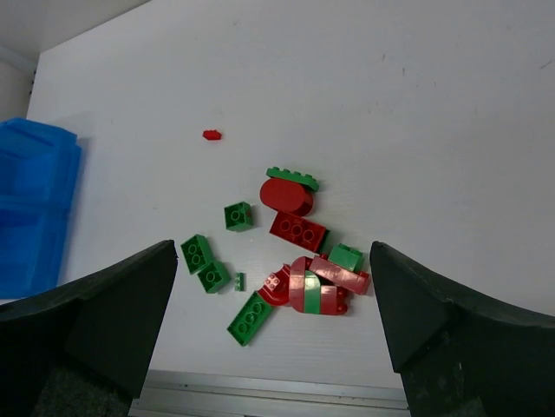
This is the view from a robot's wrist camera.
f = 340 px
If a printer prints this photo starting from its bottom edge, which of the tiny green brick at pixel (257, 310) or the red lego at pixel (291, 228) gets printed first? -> The tiny green brick
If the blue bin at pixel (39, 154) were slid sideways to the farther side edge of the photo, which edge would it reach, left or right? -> Right
